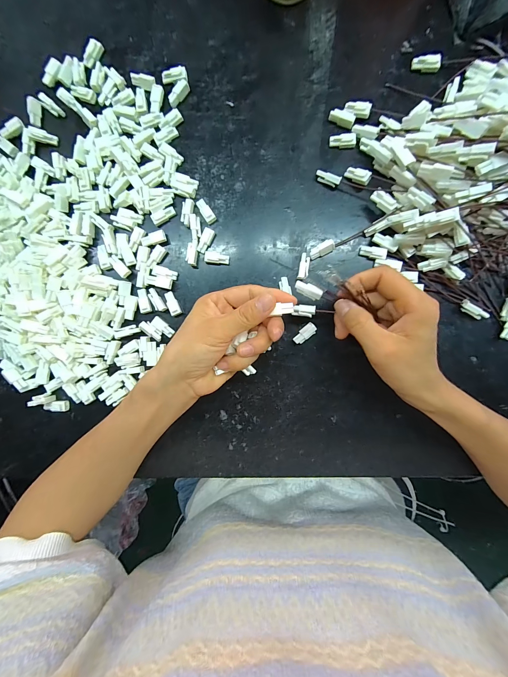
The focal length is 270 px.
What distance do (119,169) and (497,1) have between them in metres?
0.39

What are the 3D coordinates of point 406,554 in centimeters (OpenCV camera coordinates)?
(12.9, 18.3, 22.7)

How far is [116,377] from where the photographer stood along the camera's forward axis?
0.926 feet

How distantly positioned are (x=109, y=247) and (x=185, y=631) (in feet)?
1.05

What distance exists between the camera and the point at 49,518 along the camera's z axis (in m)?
0.24

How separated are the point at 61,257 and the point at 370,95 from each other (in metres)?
0.35

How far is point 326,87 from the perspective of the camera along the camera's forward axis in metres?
0.27

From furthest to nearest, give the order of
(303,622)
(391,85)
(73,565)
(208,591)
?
1. (391,85)
2. (73,565)
3. (208,591)
4. (303,622)

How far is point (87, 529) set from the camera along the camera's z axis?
0.26m

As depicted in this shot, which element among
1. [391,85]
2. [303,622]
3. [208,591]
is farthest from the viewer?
[391,85]

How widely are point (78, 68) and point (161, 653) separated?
0.51m

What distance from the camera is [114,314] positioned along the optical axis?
276 mm

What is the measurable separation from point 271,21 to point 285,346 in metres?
0.34

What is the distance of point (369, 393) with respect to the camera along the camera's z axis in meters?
0.28

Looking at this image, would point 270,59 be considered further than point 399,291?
Yes

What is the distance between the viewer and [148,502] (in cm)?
107.4

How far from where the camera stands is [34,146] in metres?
0.28

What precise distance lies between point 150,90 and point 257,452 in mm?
391

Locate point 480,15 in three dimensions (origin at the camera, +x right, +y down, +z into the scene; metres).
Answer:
(0.217, -0.310, 0.257)

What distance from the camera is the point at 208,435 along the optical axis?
0.29 meters

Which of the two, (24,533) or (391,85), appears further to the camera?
(391,85)

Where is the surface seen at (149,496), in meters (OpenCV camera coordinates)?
(-0.418, 0.632, 1.076)

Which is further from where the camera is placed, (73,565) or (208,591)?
(73,565)
